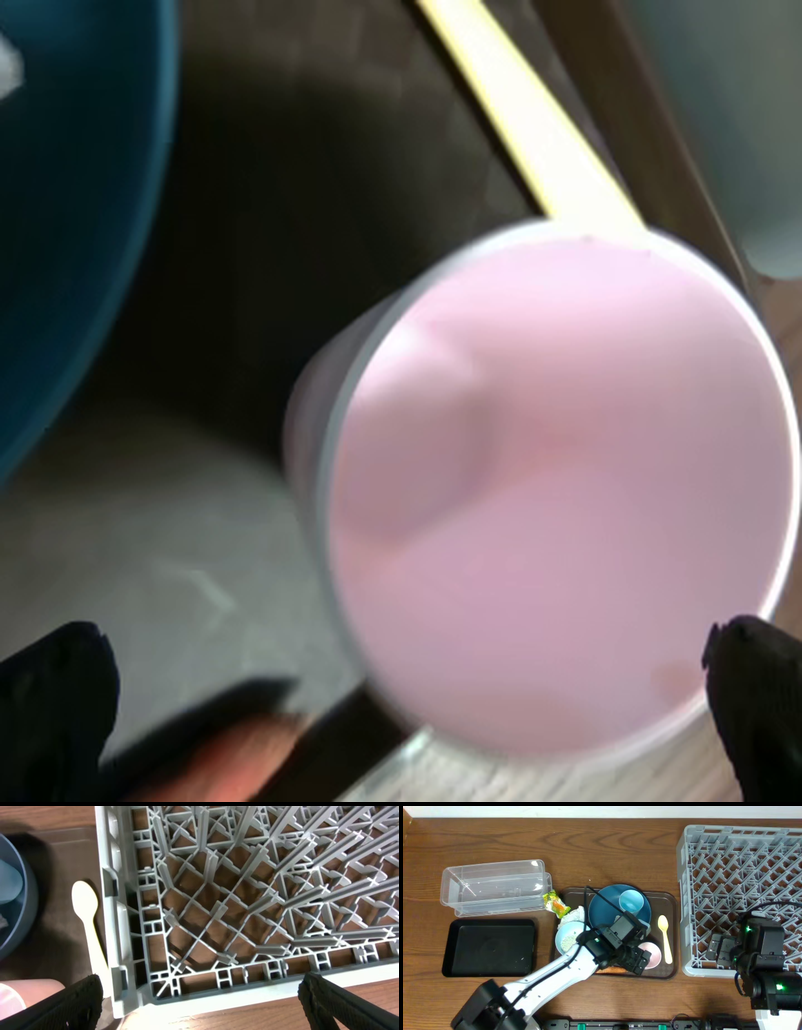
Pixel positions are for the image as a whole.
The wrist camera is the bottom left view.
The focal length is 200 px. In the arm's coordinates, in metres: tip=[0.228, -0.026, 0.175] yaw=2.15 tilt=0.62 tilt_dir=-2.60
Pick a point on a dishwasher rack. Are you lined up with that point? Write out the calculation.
Dishwasher rack: pixel (249, 898)
Spot straight below the gripper: (194, 968)
Error right in the image: about 0.079 m
Error up in the image: about 0.099 m
Image right, in the arm's axes = (cos(yaw), sin(yaw)) = (cos(2.15), sin(2.15)) = (-0.547, 0.837)
Image up, in the arm's axes = (-sin(yaw), cos(yaw)) = (-0.837, -0.547)
Move = error right * image right + error up * image up = 0.079 * (-0.547, 0.837) + 0.099 * (-0.837, -0.547) = (-0.126, 0.012) m
New position = tip + move = (0.228, -0.026) + (-0.126, 0.012) = (0.102, -0.014) m
Length of the move = sqrt((-0.126)^2 + 0.012^2) = 0.127 m
Lined up (within 0.02 m)? 0.127 >= 0.02, so no
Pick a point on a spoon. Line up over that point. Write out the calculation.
Spoon: pixel (87, 924)
Spot straight below the gripper: (194, 968)
Error right in the image: about -0.145 m
Error up in the image: about 0.058 m
Image right, in the arm's axes = (cos(yaw), sin(yaw)) = (cos(2.15), sin(2.15)) = (-0.547, 0.837)
Image up, in the arm's axes = (-sin(yaw), cos(yaw)) = (-0.837, -0.547)
Move = error right * image right + error up * image up = -0.145 * (-0.547, 0.837) + 0.058 * (-0.837, -0.547) = (0.031, -0.153) m
New position = tip + move = (0.228, -0.026) + (0.031, -0.153) = (0.259, -0.179) m
Length of the move = sqrt(0.031^2 + (-0.153)^2) = 0.156 m
Already lined up (within 0.02 m)? 0.156 >= 0.02, so no
